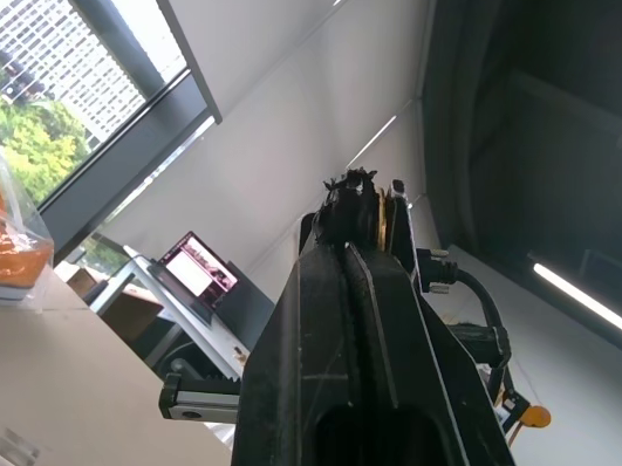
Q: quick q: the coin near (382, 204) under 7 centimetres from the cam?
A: no
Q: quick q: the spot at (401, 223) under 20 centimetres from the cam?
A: yes
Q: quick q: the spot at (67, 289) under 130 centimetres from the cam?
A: yes
